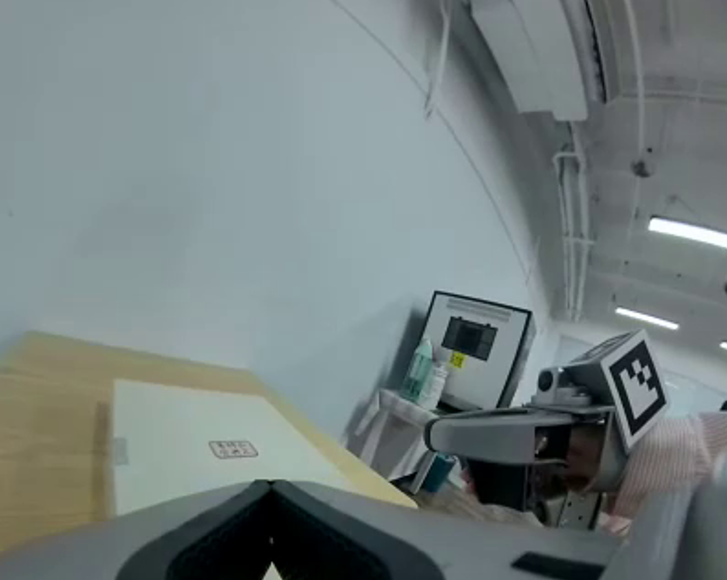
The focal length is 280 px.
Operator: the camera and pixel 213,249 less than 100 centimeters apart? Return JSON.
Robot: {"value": true}
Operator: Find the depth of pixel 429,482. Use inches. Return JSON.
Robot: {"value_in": 64.9}
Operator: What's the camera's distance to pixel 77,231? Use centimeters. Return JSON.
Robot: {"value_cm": 39.8}
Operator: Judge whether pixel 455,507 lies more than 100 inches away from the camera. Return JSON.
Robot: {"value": false}
